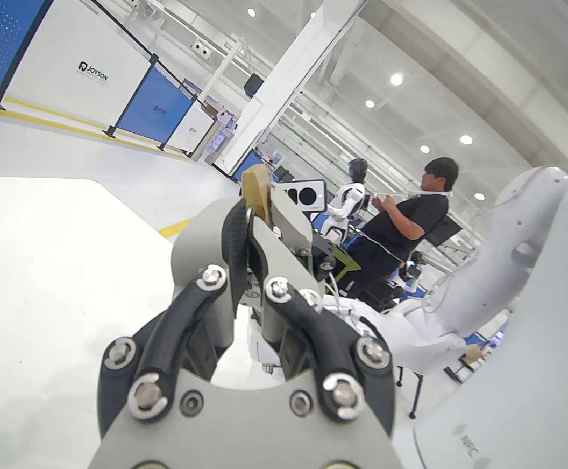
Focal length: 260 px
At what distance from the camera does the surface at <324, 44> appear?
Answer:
approximately 543.5 centimetres
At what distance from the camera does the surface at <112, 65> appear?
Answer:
approximately 269.4 centimetres
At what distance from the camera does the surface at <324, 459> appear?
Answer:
approximately 6.4 centimetres
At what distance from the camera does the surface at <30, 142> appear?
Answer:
approximately 178.4 centimetres
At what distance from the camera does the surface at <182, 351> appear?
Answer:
approximately 8.3 centimetres
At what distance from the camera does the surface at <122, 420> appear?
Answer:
approximately 6.5 centimetres
